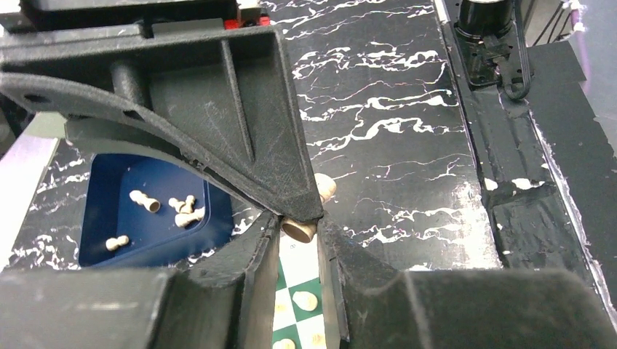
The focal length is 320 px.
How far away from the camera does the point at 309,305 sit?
325mm

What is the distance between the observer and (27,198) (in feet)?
1.83

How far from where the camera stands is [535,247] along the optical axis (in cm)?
29.1

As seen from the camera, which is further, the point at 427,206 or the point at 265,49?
the point at 427,206

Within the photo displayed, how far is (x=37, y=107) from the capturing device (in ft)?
0.38

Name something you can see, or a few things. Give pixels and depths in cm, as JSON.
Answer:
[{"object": "blue tray", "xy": [116, 182], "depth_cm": 48.9}]

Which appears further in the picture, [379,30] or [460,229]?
[379,30]

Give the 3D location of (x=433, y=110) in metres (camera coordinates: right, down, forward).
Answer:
(0.162, -0.083, 0.388)

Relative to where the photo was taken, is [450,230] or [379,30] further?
[379,30]

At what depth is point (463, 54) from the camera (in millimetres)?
401

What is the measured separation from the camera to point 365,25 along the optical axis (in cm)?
49.2

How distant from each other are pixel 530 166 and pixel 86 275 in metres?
0.39

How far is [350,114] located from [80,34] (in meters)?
0.35

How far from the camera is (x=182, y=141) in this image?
116mm

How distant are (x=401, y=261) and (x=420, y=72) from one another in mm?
254

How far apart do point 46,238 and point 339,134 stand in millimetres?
493

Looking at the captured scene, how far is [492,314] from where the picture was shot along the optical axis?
0.101 ft

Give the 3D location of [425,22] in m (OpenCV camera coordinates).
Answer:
(0.180, -0.228, 0.457)
